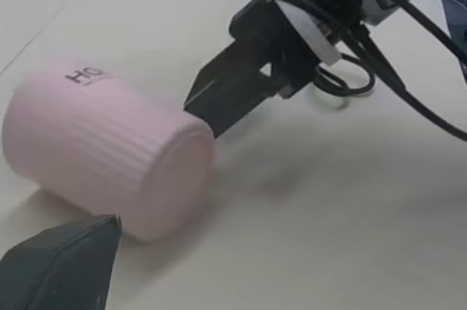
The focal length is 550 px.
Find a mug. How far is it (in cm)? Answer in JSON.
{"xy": [110, 134], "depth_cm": 29.7}
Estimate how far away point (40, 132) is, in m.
0.308
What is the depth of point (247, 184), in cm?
37.3
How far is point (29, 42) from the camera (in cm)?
52.0
